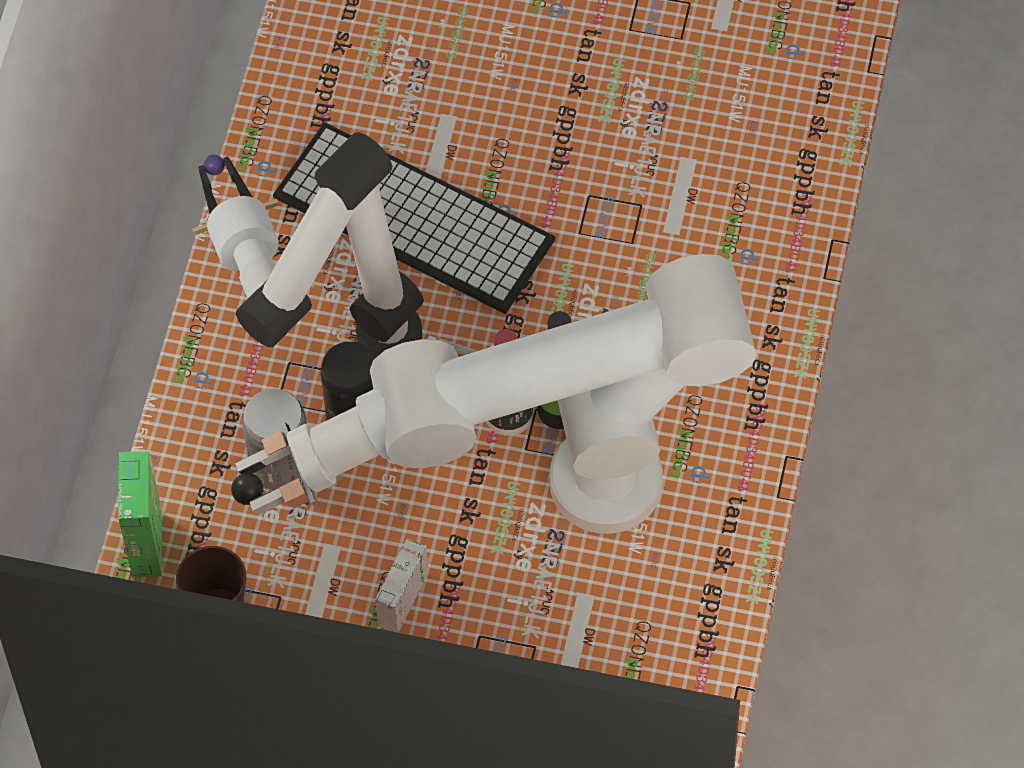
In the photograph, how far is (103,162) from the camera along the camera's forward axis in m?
5.70

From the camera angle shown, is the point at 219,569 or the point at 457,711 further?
the point at 219,569

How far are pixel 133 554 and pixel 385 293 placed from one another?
458 millimetres

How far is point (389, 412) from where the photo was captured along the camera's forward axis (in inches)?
185.12

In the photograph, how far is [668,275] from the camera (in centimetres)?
461.4

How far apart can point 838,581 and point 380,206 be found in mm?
1301

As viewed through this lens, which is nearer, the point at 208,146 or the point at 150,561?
the point at 150,561

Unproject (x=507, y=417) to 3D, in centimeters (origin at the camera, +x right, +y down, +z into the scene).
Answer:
(-0.6, 4.3, 496.0)

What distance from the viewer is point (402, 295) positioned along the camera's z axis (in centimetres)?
496.4

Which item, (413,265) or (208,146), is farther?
(208,146)

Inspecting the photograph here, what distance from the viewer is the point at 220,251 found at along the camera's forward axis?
4925mm

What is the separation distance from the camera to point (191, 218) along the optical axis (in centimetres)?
611.9

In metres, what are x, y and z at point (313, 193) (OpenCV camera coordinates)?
(-0.263, -0.252, 5.161)

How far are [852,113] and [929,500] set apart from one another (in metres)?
0.85

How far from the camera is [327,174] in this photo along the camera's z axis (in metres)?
4.71

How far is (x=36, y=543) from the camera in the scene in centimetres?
572.3

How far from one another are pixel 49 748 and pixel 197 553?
0.989 feet
